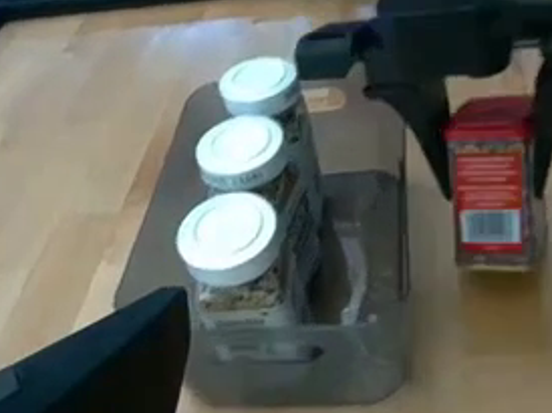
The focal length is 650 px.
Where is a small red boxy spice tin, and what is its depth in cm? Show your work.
Position in the image: (494, 184)
Edges: (489, 98), (502, 269)
Apparent size = sqrt((502 - 489)^2 + (269 - 98)^2) = 171 px
Physical size: about 9.0 cm
Depth = focal length * physical size / apparent size = 650 * 9.0 / 171 = 34.2 cm
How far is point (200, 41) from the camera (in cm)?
62.9
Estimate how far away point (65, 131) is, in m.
0.554
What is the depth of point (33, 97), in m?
0.602
